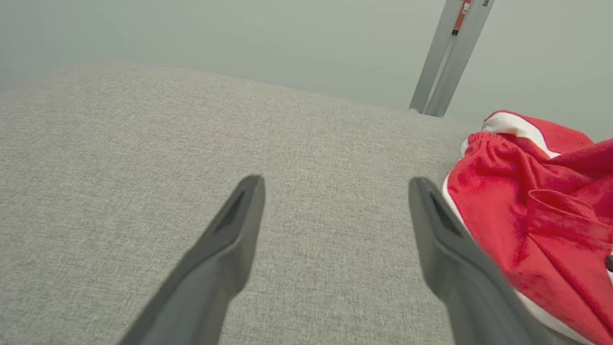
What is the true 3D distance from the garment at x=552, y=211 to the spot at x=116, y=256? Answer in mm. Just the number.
283
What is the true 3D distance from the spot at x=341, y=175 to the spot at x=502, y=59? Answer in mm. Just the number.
561
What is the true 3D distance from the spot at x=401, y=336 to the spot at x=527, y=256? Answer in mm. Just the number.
100
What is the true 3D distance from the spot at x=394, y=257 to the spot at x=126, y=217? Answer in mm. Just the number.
172
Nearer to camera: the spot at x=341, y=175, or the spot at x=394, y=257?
spot at x=394, y=257
